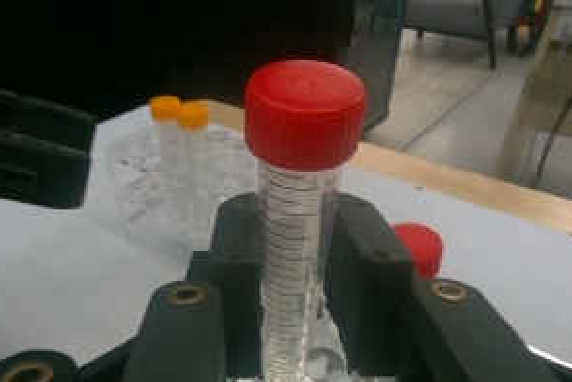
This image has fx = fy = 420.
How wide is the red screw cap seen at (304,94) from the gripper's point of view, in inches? 0.7 inches
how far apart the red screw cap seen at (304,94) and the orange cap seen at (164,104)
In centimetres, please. 24.5 centimetres
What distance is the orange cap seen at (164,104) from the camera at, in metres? 0.285 metres
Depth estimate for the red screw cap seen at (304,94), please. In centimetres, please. 6.1 centimetres
